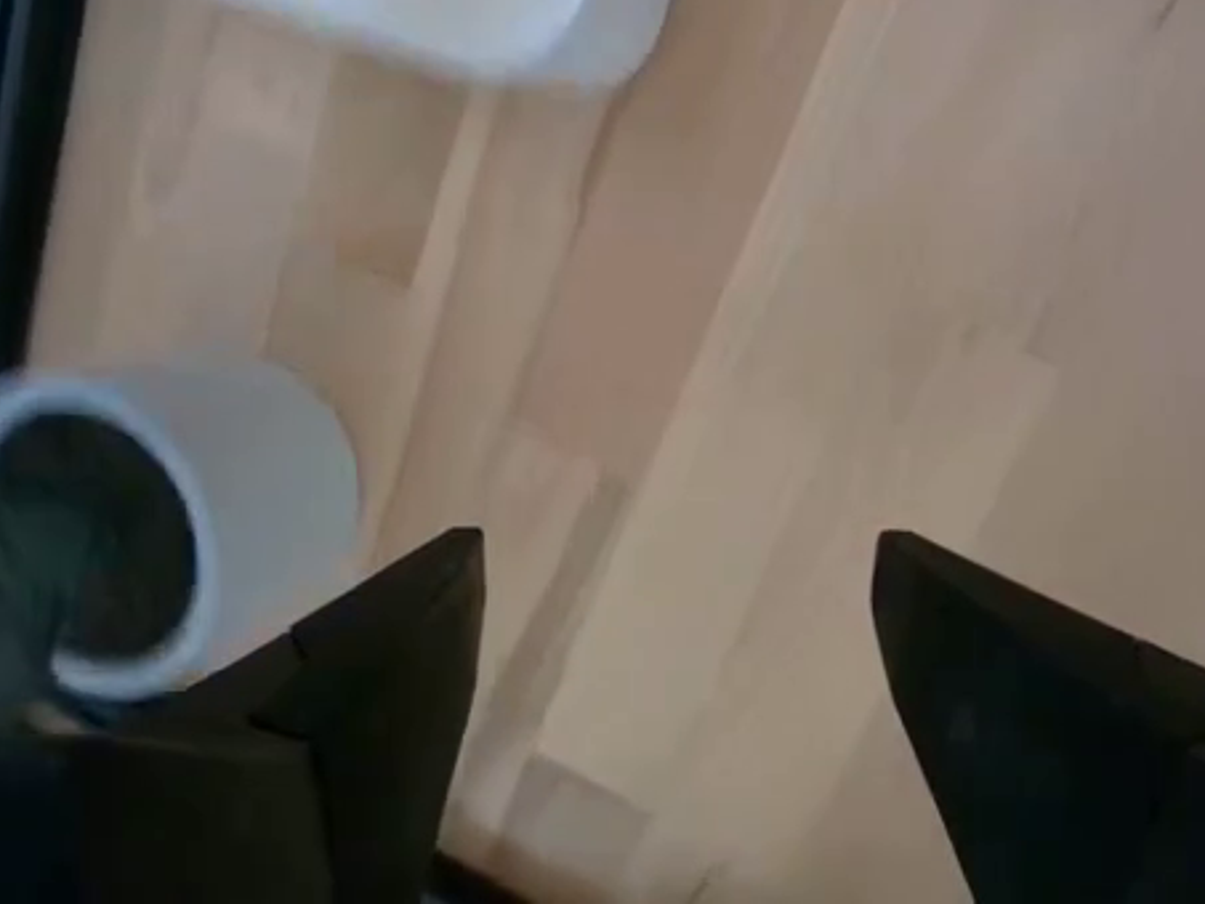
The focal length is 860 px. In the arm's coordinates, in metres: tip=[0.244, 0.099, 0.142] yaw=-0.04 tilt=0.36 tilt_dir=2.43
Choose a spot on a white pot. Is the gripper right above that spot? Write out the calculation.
White pot: pixel (166, 522)
Going straight down, the gripper lands at: (779, 432)
Offset right in the picture ~ -0.162 m
Offset up in the picture ~ -0.023 m
Picture right, in the arm's axes = (cos(yaw), sin(yaw)) = (cos(-0.04), sin(-0.04)) = (0.999, -0.040)
Picture up, in the arm's axes = (-sin(yaw), cos(yaw)) = (0.040, 0.999)
Move = offset right * picture right + offset up * picture up = -0.162 * (0.999, -0.040) + (-0.023) * (0.040, 0.999) = (-0.163, -0.016) m
Goal = tip + move = (0.244, 0.099) + (-0.163, -0.016) = (0.081, 0.083) m
Length of the move = sqrt((-0.163)**2 + (-0.016)**2) = 0.164 m
Lined up (within 0.02 m)? 0.164 >= 0.02, so no
